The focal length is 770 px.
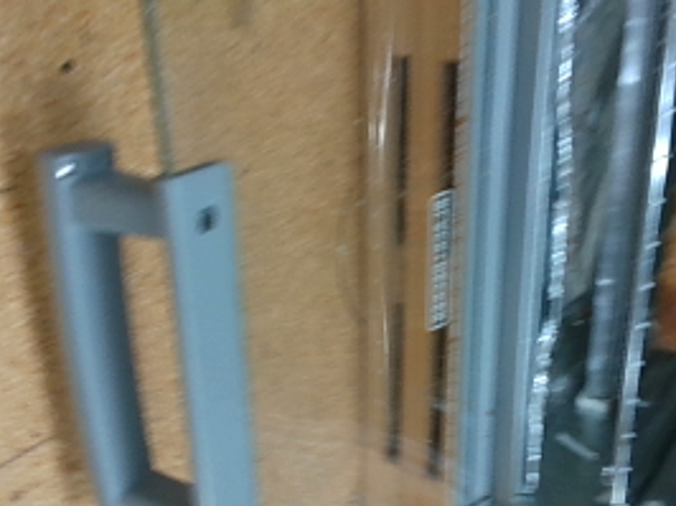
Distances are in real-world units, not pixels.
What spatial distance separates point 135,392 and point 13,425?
0.122ft

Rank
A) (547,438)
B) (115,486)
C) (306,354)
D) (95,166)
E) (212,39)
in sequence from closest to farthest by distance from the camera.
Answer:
1. (95,166)
2. (115,486)
3. (212,39)
4. (306,354)
5. (547,438)

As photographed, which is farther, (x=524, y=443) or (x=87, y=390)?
(x=524, y=443)

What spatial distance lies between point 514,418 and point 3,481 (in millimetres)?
224

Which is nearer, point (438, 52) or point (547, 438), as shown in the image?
point (438, 52)

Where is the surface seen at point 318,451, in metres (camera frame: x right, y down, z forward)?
(-0.009, 0.099, 0.389)

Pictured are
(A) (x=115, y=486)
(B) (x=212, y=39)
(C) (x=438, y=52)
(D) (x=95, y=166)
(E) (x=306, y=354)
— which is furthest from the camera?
(E) (x=306, y=354)

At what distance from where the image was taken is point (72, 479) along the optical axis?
0.269 metres

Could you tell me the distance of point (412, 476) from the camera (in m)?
0.407

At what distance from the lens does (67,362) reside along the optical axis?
237 mm

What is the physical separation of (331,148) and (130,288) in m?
0.116

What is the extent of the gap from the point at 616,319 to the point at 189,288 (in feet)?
1.032

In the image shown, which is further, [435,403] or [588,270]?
[588,270]

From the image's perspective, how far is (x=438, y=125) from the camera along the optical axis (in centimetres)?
33.8

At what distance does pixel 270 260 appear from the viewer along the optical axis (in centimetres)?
32.8

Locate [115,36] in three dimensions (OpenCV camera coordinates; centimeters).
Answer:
(-6.9, -6.7, 24.7)

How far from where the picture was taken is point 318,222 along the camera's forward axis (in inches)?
13.77

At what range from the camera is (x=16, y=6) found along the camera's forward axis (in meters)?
0.220

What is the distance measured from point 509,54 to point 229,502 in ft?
0.651

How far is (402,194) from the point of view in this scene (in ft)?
1.181

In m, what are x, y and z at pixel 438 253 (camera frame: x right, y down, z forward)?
(0.043, 0.000, 0.333)

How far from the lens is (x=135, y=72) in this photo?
256mm
